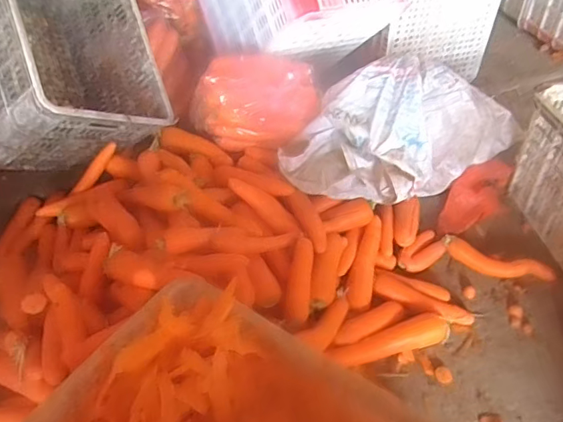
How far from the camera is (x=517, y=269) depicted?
114.1 centimetres

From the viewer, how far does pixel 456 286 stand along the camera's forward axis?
1139mm

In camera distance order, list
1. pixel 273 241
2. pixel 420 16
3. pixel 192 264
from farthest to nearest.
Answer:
pixel 420 16 → pixel 273 241 → pixel 192 264

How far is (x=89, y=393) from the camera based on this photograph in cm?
65.5

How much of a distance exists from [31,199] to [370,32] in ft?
3.580

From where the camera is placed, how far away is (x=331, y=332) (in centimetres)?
97.6

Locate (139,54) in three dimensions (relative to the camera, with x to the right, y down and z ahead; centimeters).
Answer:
(-38.7, -42.6, 136.7)

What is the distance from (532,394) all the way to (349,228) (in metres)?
0.489

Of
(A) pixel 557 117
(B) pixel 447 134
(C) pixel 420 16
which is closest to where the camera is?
(A) pixel 557 117

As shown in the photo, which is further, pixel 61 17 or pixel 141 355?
pixel 61 17

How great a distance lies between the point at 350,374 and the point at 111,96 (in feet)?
3.501

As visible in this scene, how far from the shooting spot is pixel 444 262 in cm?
117.7

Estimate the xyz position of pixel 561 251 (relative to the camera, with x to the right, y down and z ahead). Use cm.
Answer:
(67.5, 9.7, 121.2)

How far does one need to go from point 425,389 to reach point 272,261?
389 mm

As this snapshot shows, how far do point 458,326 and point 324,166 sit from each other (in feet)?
1.504

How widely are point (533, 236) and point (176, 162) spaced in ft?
2.974

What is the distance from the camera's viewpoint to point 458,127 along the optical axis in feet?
4.217

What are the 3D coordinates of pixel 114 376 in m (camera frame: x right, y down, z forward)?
(-0.218, 0.216, 0.657)

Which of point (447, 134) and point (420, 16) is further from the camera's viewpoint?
point (420, 16)

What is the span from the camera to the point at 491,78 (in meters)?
1.830

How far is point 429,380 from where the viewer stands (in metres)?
0.974

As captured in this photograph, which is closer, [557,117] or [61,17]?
[557,117]

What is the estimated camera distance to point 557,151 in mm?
1150
